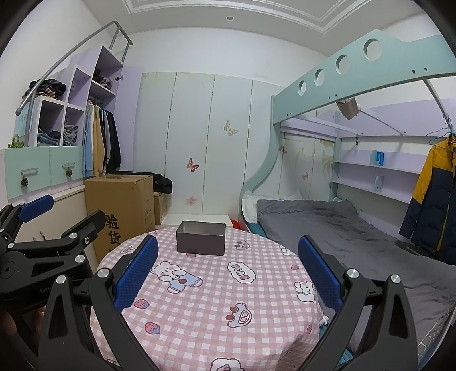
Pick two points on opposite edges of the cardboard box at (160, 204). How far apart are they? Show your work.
Actual size: about 26.0 cm
Edge pixels: (160, 193), (160, 224)
Size in the image = 224 - 193 = 31 px
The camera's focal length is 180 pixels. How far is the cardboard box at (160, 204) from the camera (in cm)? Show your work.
Depth = focal length * actual size / size in the image = 180 * 26.0 / 31 = 151.0 cm
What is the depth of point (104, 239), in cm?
96.8
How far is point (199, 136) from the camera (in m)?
1.630
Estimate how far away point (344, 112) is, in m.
0.771
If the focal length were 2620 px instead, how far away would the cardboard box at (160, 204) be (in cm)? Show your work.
Depth = focal length * actual size / size in the image = 2620 * 26.0 / 31 = 2197.4 cm
